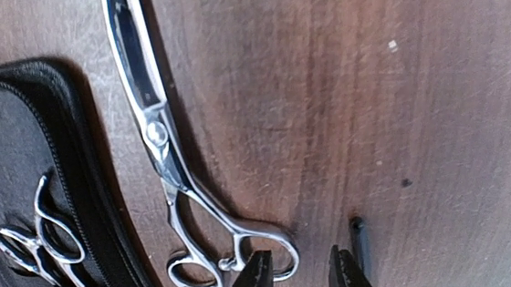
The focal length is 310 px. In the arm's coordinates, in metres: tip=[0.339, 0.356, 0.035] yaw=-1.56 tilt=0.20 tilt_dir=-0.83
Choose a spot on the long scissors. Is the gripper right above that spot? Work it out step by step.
Long scissors: at (139, 72)
Going straight down, the gripper lands at: (292, 225)
Error right in the image ≈ -0.046 m
Error up in the image ≈ 0.063 m
Image right, in the arm's axes = (cos(yaw), sin(yaw)) = (cos(-1.56), sin(-1.56)) = (0.011, -1.000)
Image up, in the arm's axes = (-sin(yaw), cos(yaw)) = (1.000, 0.011)
Move = error right × image right + error up × image up = -0.046 × (0.011, -1.000) + 0.063 × (1.000, 0.011) = (0.062, 0.047) m
Goal = tip + move = (0.339, 0.356) + (0.062, 0.047) = (0.401, 0.403) m
Length of the move = √(0.062² + 0.047²) = 0.078 m
Lined up (within 0.02 m)? 0.078 ≥ 0.02, so no
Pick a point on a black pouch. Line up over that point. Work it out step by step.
Black pouch: at (46, 136)
Going straight down, the gripper lands at: (292, 225)
Error right in the image ≈ -0.076 m
Error up in the image ≈ 0.049 m
Image right, in the arm's axes = (cos(yaw), sin(yaw)) = (cos(-1.56), sin(-1.56)) = (0.011, -1.000)
Image up, in the arm's axes = (-sin(yaw), cos(yaw)) = (1.000, 0.011)
Move = error right × image right + error up × image up = -0.076 × (0.011, -1.000) + 0.049 × (1.000, 0.011) = (0.048, 0.077) m
Goal = tip + move = (0.339, 0.356) + (0.048, 0.077) = (0.387, 0.433) m
Length of the move = √(0.048² + 0.077²) = 0.091 m
Already lined up (within 0.02 m)? 0.091 ≥ 0.02, so no
